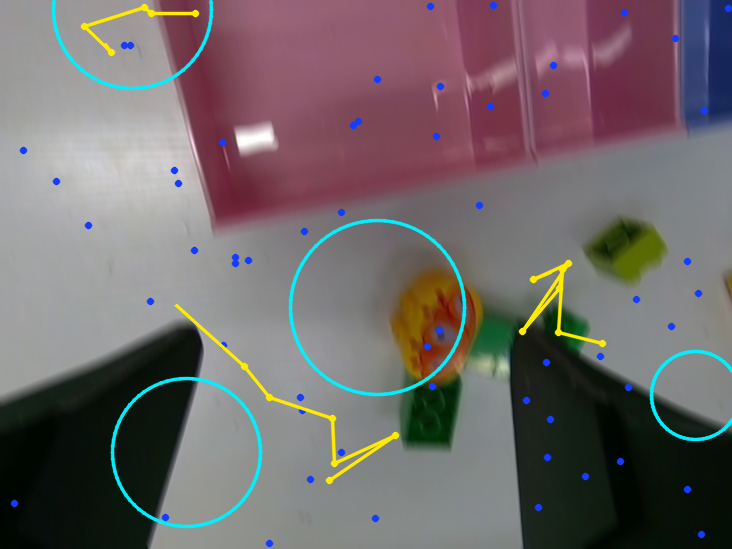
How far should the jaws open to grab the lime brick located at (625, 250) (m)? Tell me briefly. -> That'd be about 0.039 metres.
